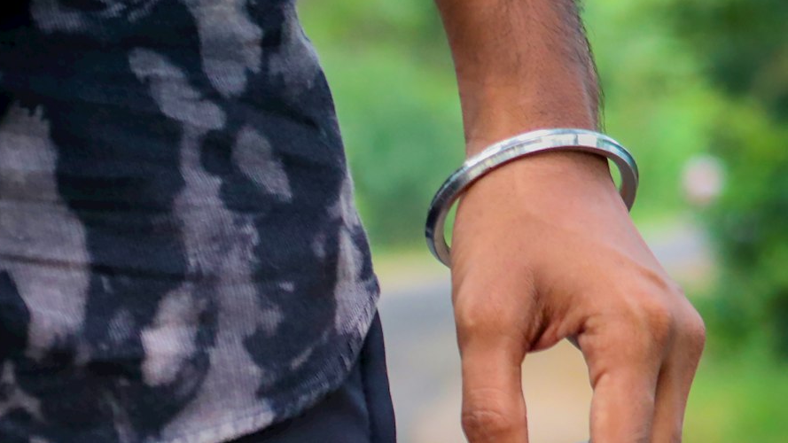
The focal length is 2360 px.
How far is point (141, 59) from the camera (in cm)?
72.2
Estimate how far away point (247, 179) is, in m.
0.73
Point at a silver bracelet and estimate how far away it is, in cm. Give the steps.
Pixel: (515, 151)
Endpoints: (431, 205), (613, 141)
Size in pixels = sqrt((613 - 431)**2 + (205 - 141)**2) = 193 px
True size ~ 6.5 cm
Distance = focal length * true size / size in pixels = 2360 * 6.5 / 193 = 79.5 cm
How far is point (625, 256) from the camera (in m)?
0.76
